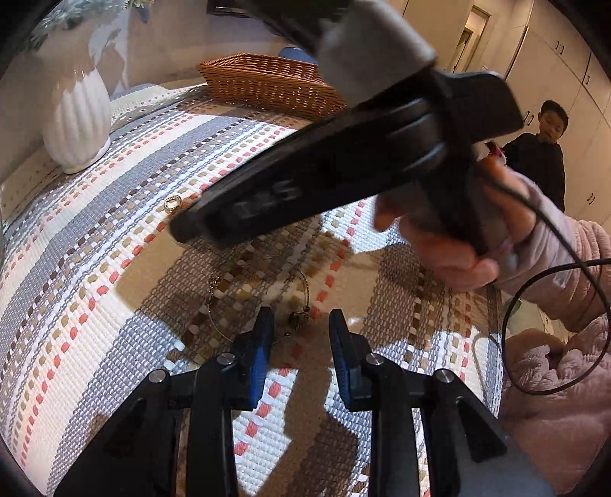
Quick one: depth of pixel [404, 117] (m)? Around 0.045 m.
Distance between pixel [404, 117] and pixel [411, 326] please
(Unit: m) Around 0.138 m.
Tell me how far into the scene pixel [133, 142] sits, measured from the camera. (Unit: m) Around 0.200 m.
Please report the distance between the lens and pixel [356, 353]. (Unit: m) Around 0.081 m.
